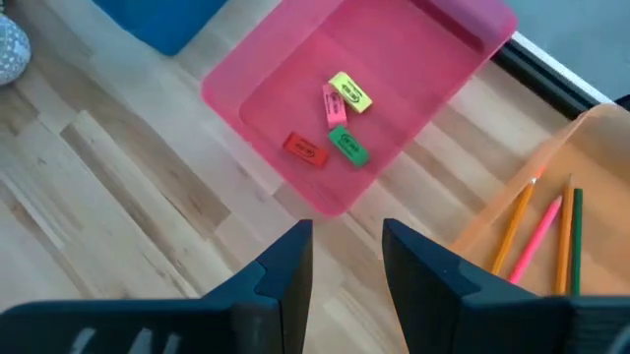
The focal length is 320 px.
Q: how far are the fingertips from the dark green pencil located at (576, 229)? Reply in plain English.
The Euclidean distance from the gripper fingertips to the dark green pencil located at (576, 229) is 316 millimeters.
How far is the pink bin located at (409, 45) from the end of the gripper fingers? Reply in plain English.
The straight-line distance between the gripper tips and the pink bin located at (409, 45) is 315 millimeters.
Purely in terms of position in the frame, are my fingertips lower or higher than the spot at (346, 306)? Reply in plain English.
In the frame, the fingertips appear higher than the spot at (346, 306).
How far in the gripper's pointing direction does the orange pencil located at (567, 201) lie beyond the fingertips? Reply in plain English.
Depth-wise, along the approach, the orange pencil located at (567, 201) lies in front of the fingers by 192 millimeters.
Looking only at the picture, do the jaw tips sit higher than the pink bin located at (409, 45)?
No.
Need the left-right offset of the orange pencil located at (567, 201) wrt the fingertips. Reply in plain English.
Compared with the fingertips, the orange pencil located at (567, 201) sits off to the side by 235 millimeters to the right.
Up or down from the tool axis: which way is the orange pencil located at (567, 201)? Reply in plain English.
In the tool frame, pointing straight at the orange pencil located at (567, 201) requires the gripper to move down.
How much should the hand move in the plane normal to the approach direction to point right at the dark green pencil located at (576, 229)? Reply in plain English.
To line the gripper up with the dark green pencil located at (576, 229) in its own frame, it should move 241 millimeters to the right and 101 millimeters down.
